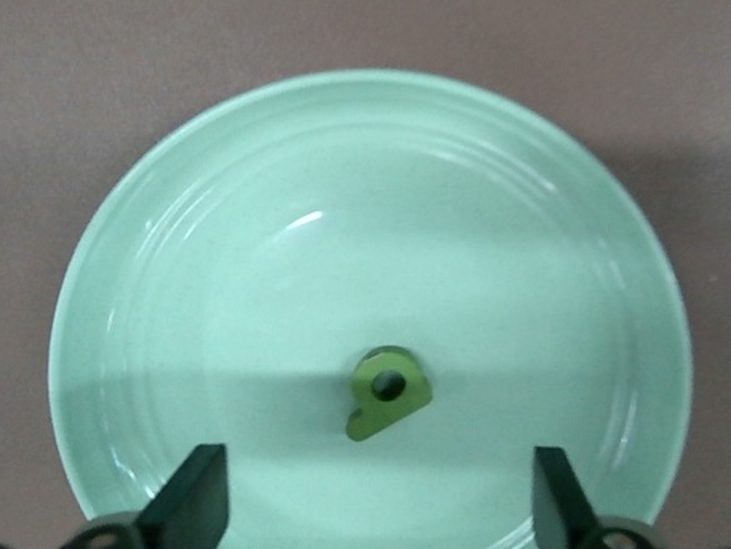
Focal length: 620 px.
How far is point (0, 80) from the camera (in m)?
0.201
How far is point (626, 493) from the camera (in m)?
0.206
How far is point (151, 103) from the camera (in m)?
0.203
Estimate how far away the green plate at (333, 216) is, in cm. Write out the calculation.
Actual size: about 19.5 cm
Edges: (51, 351), (688, 351)
Apparent size = 688 - 51 = 637 px
Distance = focal length * actual size / apparent size = 620 * 19.5 / 637 = 19.0 cm
